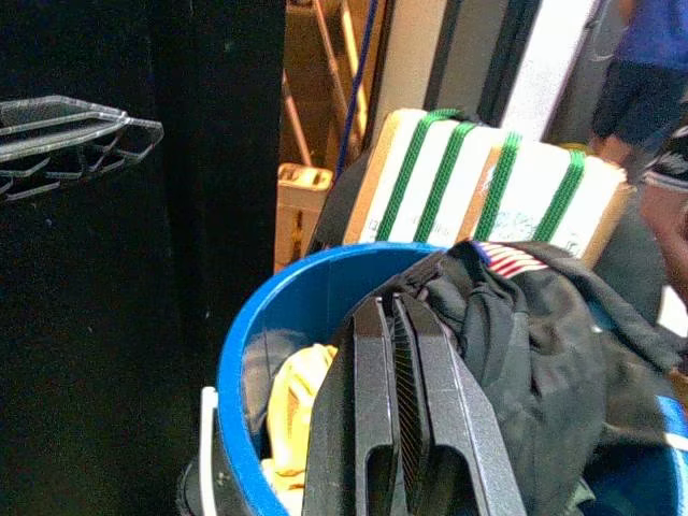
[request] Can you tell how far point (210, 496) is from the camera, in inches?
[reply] 9.7
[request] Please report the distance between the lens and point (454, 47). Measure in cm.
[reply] 87.6
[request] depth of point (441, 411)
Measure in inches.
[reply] 2.8
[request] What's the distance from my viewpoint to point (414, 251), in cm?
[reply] 42.1
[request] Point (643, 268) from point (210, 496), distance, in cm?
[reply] 45.5
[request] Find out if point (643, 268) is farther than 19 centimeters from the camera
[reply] yep
